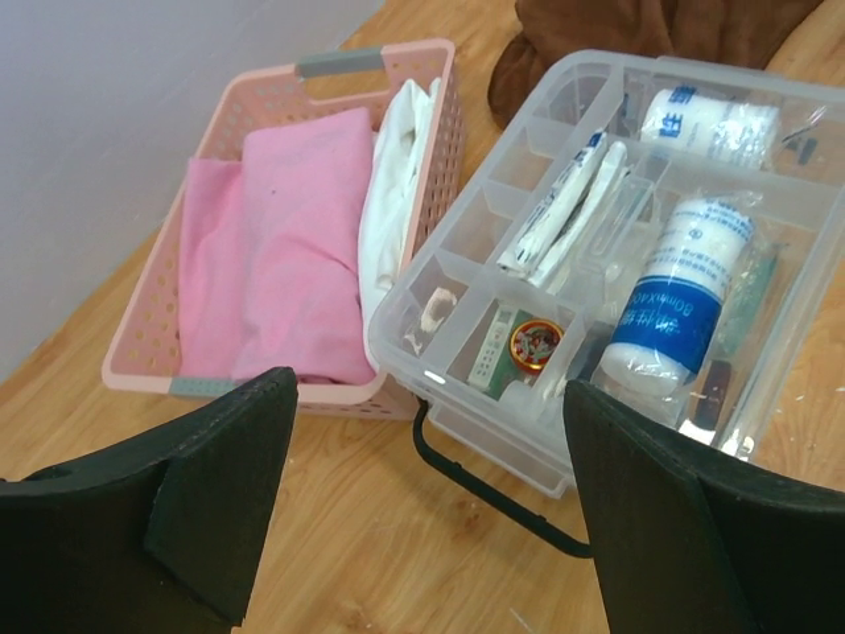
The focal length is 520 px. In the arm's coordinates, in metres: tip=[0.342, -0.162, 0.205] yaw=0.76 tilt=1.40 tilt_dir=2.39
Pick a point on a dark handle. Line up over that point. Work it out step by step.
Dark handle: pixel (530, 521)
Going straight down, the gripper lands at: (531, 504)
Gap right in the image ~ -0.001 m
Gap up in the image ~ -0.010 m
Image right, in the arm's axes = (cos(yaw), sin(yaw)) = (cos(0.76), sin(0.76)) = (0.725, 0.689)
Image up, in the arm's axes = (-sin(yaw), cos(yaw)) = (-0.689, 0.725)
Move = gap right * image right + gap up * image up = -0.001 * (0.725, 0.689) + (-0.010) * (-0.689, 0.725) = (0.006, -0.008) m
Goal = tip + move = (0.342, -0.162) + (0.006, -0.008) = (0.348, -0.170) m
Distance to move = sqrt(0.006**2 + (-0.008)**2) = 0.010 m
Lined up before moving (within 0.02 m)? 0.010 < 0.02, so yes
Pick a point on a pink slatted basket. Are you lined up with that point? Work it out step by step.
Pink slatted basket: pixel (268, 98)
Going straight down, the gripper lands at: (531, 504)
Gap right in the image ~ -0.198 m
Gap up in the image ~ 0.340 m
Image right, in the arm's axes = (cos(yaw), sin(yaw)) = (cos(0.76), sin(0.76)) = (0.725, 0.689)
Image up, in the arm's axes = (-sin(yaw), cos(yaw)) = (-0.689, 0.725)
Move = gap right * image right + gap up * image up = -0.198 * (0.725, 0.689) + 0.340 * (-0.689, 0.725) = (-0.378, 0.110) m
Goal = tip + move = (0.342, -0.162) + (-0.378, 0.110) = (-0.036, -0.052) m
Distance to move = sqrt((-0.378)**2 + 0.110**2) = 0.394 m
Lined up (within 0.02 m)? 0.394 >= 0.02, so no
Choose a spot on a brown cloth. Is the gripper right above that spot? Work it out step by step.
Brown cloth: pixel (726, 32)
Going straight down, the gripper lands at: (531, 504)
Gap right in the image ~ 0.184 m
Gap up in the image ~ 0.351 m
Image right, in the arm's axes = (cos(yaw), sin(yaw)) = (cos(0.76), sin(0.76)) = (0.725, 0.689)
Image up, in the arm's axes = (-sin(yaw), cos(yaw)) = (-0.689, 0.725)
Move = gap right * image right + gap up * image up = 0.184 * (0.725, 0.689) + 0.351 * (-0.689, 0.725) = (-0.108, 0.381) m
Goal = tip + move = (0.342, -0.162) + (-0.108, 0.381) = (0.234, 0.219) m
Distance to move = sqrt((-0.108)**2 + 0.381**2) = 0.396 m
Lined up (within 0.02 m)? 0.396 >= 0.02, so no
